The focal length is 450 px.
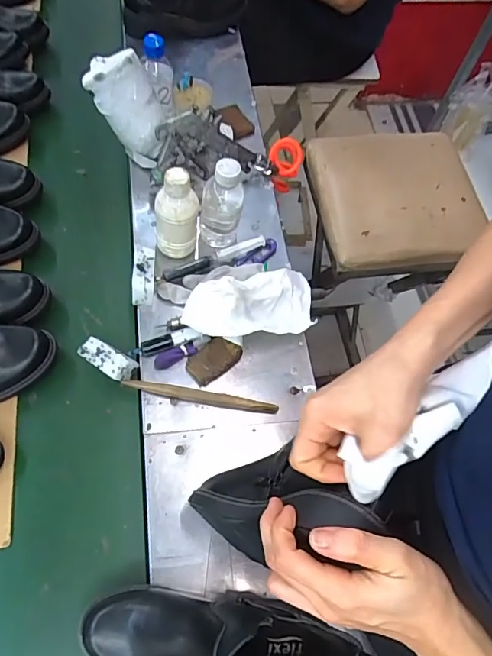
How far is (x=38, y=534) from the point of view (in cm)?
50.2

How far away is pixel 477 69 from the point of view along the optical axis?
1.363m

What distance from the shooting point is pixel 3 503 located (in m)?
0.513

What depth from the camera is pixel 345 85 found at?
1234 millimetres

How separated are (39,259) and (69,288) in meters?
0.076

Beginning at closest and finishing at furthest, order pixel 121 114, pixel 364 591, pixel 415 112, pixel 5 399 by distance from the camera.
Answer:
pixel 364 591 < pixel 5 399 < pixel 121 114 < pixel 415 112

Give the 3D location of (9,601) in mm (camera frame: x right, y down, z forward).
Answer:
(-269, 312, 473)

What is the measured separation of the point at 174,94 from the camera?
792 millimetres

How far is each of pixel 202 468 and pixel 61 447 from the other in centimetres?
18.5

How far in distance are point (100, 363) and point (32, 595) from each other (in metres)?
0.279

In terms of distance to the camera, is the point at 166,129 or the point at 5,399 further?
the point at 166,129

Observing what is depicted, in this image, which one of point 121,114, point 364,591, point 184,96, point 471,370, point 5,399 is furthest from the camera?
point 184,96

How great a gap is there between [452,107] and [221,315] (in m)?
1.173

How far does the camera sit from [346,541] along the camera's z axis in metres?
0.280

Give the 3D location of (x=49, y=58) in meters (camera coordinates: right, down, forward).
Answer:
(-0.404, -0.548, 0.939)

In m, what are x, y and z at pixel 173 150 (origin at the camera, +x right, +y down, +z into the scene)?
(-0.110, -0.264, 0.692)

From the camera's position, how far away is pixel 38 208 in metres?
0.723

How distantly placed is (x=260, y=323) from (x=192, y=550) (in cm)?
28.9

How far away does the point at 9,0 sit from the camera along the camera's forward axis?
1.002 metres

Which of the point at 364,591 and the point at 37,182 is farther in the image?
the point at 37,182

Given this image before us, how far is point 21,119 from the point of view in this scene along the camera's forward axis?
0.762 metres

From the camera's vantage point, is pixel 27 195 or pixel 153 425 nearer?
pixel 153 425

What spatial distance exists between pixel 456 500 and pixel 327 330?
4.070ft
